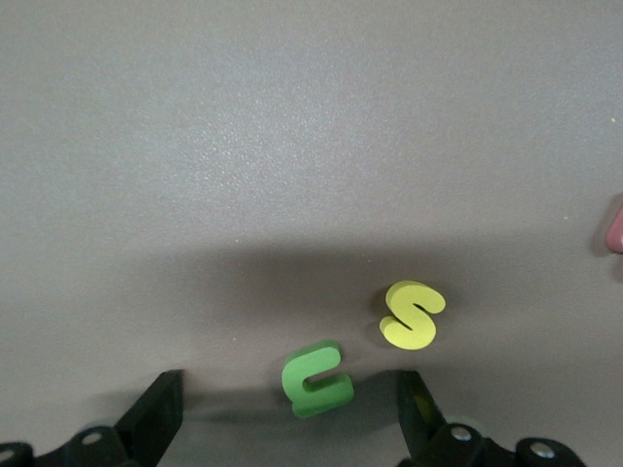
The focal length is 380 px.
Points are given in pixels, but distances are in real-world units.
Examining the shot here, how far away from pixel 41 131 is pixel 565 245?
200 mm

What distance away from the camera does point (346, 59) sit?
0.448ft

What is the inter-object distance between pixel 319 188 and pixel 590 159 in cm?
10.3

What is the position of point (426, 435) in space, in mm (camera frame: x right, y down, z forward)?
(34, 60, 113)

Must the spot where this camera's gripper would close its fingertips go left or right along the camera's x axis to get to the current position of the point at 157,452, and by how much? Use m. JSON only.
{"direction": "left", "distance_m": 0.043}

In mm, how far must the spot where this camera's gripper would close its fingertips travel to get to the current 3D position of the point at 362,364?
37

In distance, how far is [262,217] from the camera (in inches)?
5.53

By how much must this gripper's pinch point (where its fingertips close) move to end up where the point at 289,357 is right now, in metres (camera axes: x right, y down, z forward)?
(0.001, -0.017, -0.021)

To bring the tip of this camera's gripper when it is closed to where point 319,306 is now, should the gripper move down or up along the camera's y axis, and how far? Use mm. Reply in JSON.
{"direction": "up", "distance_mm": 36}

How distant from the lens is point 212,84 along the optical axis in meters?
0.14

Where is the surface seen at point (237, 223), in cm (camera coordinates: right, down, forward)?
(-2.9, -0.5, 14.0)

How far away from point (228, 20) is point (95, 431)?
5.47 inches

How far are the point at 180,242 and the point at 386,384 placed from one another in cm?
9.6

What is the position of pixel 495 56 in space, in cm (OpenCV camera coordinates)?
(6.7, -6.7, 13.8)

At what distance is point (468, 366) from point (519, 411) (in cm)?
2.8

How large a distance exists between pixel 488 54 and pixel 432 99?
0.03m

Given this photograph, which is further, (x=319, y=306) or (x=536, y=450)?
(x=319, y=306)

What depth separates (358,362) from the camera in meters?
0.15

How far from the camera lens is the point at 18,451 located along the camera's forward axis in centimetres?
9.7

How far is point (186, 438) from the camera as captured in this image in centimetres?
14.7

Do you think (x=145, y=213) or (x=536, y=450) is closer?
(x=536, y=450)

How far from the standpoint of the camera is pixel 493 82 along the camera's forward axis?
0.14m

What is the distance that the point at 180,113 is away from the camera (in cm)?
13.7

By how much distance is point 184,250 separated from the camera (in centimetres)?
14.1
